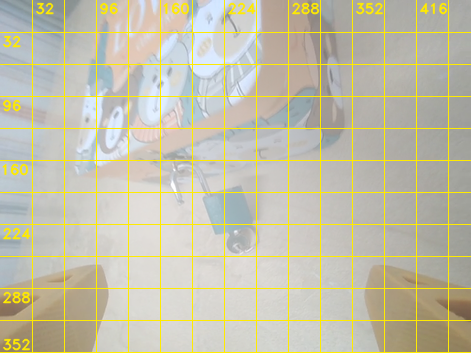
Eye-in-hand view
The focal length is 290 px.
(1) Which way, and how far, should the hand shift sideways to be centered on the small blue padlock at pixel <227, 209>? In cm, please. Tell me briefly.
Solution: From here, 0.6 cm left.
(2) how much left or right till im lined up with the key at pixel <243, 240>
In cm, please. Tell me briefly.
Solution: About 0.4 cm right, I think.
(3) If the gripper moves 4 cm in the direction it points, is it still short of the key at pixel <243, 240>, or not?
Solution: Yes.
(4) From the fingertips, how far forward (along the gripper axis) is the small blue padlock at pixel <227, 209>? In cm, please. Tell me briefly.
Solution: 7.3 cm ahead.
